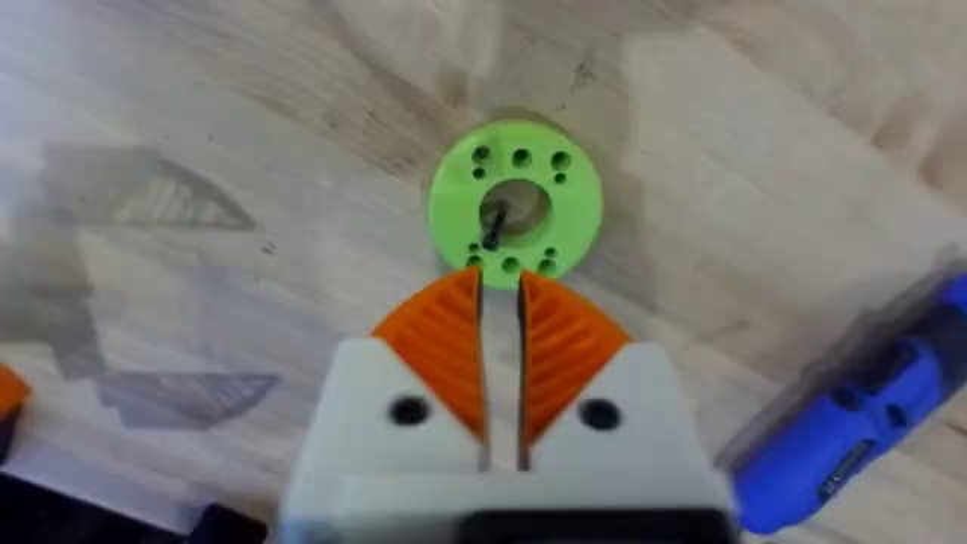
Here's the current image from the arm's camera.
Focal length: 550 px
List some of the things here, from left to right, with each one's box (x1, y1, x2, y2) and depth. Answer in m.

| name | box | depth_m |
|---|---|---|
| black screw | [388, 396, 431, 426] | 0.114 |
| green round disc | [429, 121, 603, 289] | 0.267 |
| black screw | [480, 201, 509, 251] | 0.282 |
| blue power tool | [734, 275, 967, 535] | 0.322 |

